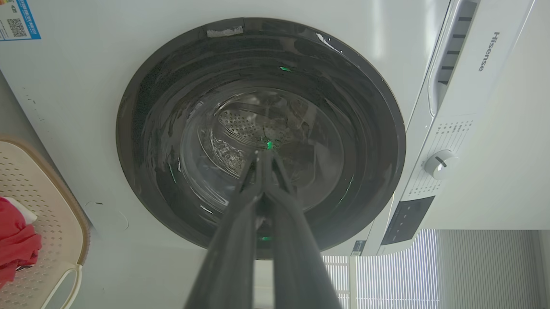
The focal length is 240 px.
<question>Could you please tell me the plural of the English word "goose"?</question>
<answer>Geese</answer>
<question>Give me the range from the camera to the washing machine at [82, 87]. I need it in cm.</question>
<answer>40.8 cm</answer>
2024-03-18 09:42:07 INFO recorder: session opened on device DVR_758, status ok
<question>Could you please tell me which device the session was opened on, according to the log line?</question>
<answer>DVR_758</answer>
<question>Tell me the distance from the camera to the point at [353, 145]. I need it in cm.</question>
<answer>41.6 cm</answer>
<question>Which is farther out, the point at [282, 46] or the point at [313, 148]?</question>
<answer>the point at [313, 148]</answer>
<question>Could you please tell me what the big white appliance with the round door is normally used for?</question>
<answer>Washing clothes</answer>
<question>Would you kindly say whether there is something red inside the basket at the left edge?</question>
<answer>Yes, there is something red inside the basket.</answer>
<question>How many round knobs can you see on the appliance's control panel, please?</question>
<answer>There is one round knob on the control panel.</answer>
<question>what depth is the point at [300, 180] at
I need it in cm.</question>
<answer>52.7 cm</answer>
